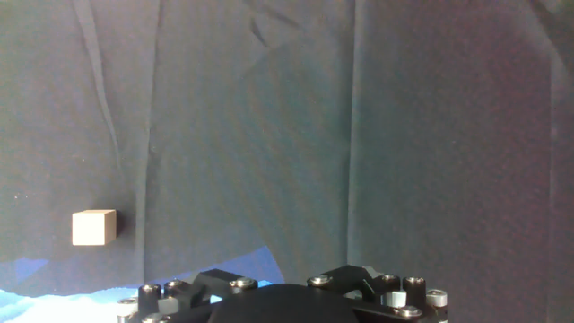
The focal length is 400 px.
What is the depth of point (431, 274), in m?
0.415
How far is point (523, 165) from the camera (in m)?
0.417
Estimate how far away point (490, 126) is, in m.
0.416
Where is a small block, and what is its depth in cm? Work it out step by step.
Pixel: (92, 227)
Edge pixels: (94, 210), (94, 245)
Size in the image = 245 - 210 = 35 px
Physical size ≈ 3.3 cm
Depth = focal length · physical size / size in the image = 400 · 3.3 / 35 = 37.7 cm
